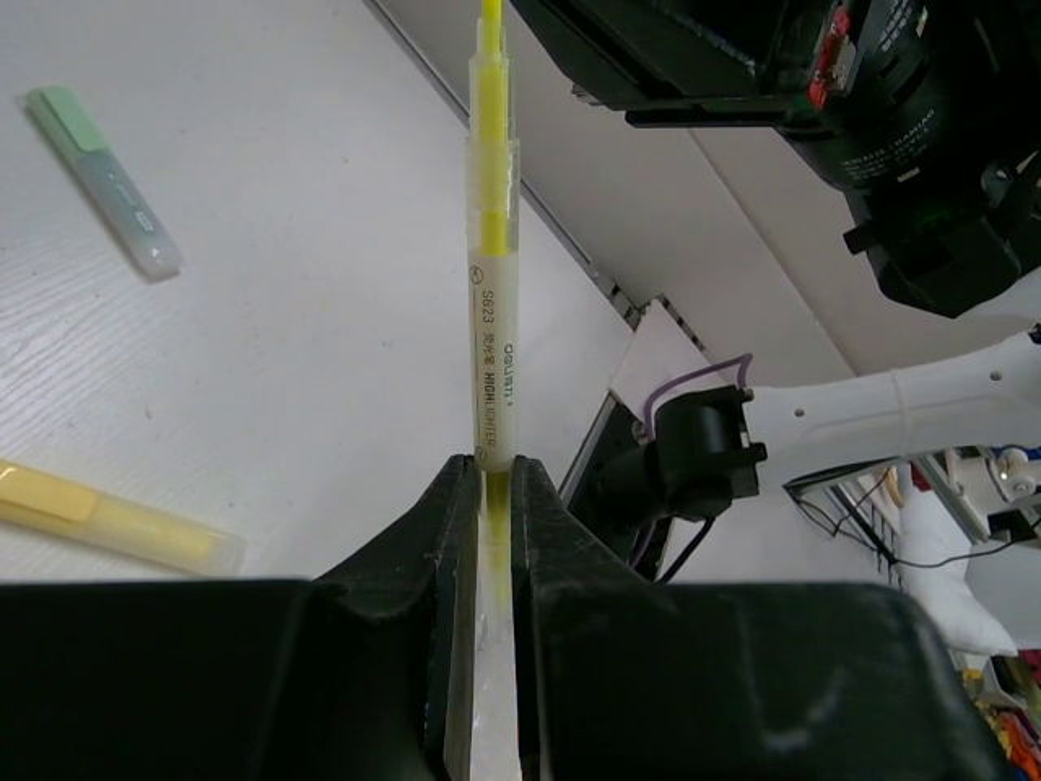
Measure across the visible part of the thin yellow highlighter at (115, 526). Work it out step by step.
Physical size ≈ 2.2 cm
Edge pixels: (110, 547), (124, 500)
Size in pixels = √((124 - 110)² + (547 - 500)²) = 49 px
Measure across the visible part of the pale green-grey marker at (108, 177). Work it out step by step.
Physical size ≈ 2.3 cm
Edge pixels: (88, 192), (123, 168)
Size in pixels = √((123 - 88)² + (192 - 168)²) = 42 px
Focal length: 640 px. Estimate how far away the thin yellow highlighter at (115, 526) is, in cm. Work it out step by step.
Depth = focal length · physical size / size in pixels = 640 · 2.2 / 49 = 28.7 cm
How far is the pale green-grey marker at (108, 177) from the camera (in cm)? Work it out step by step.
Depth = focal length · physical size / size in pixels = 640 · 2.3 / 42 = 35.0 cm
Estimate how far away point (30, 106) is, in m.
0.353
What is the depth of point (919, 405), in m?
0.412
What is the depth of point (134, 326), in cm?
34.6
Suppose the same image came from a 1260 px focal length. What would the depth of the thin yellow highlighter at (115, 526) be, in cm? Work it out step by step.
Depth = focal length · physical size / size in pixels = 1260 · 2.2 / 49 = 56.6 cm
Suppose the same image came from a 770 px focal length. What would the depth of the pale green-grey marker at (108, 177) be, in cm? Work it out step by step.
Depth = focal length · physical size / size in pixels = 770 · 2.3 / 42 = 42.2 cm
